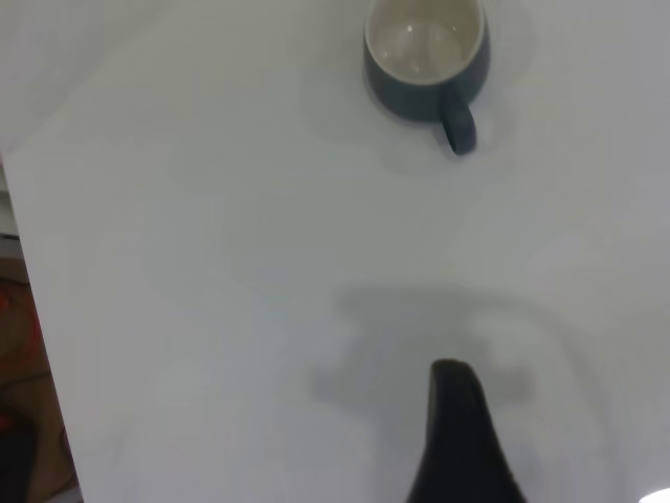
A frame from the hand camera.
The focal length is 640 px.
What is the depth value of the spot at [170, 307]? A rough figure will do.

55 cm

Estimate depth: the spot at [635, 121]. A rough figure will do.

50 cm

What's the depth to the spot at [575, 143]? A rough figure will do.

50 cm

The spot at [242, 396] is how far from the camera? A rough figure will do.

53 cm

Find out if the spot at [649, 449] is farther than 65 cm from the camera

no

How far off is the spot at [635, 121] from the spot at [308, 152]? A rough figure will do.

26 cm

